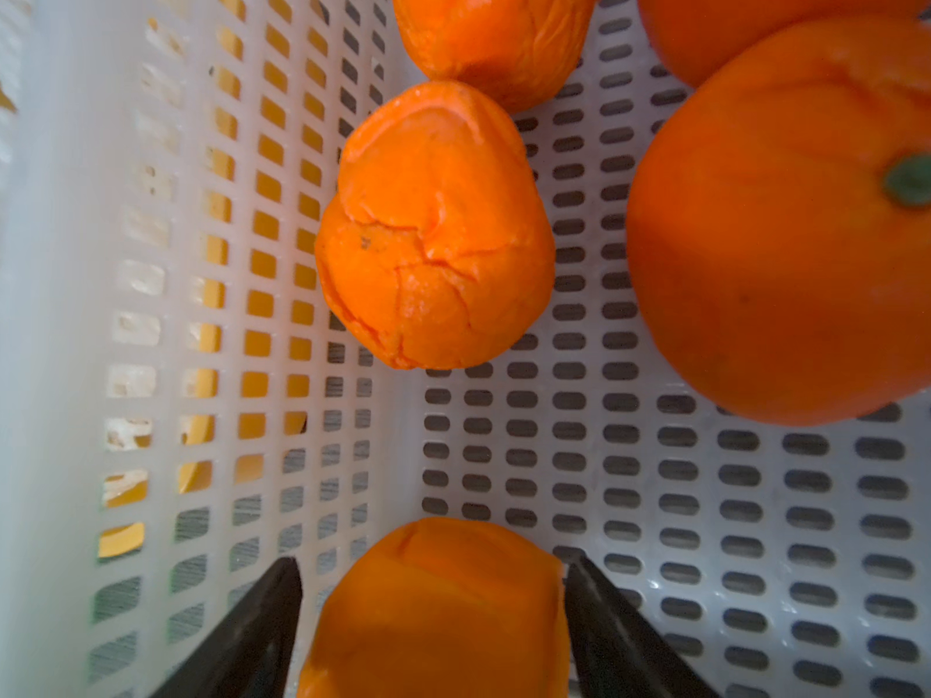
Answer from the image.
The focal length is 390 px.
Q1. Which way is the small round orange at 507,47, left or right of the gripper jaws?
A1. Going by the photo, right.

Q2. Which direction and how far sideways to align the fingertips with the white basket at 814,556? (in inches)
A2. Looks like 4.2 inches to the right.

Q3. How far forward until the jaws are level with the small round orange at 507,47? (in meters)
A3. Something like 0.070 meters.

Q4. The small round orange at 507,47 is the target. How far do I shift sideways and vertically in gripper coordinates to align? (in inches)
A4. It's 0.7 inches to the right and 4.3 inches up.

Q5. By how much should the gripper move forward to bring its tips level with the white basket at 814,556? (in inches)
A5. The white basket at 814,556: 0.6 inches.

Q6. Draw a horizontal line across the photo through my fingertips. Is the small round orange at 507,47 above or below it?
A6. The small round orange at 507,47 appears above the fingertips in the photo.

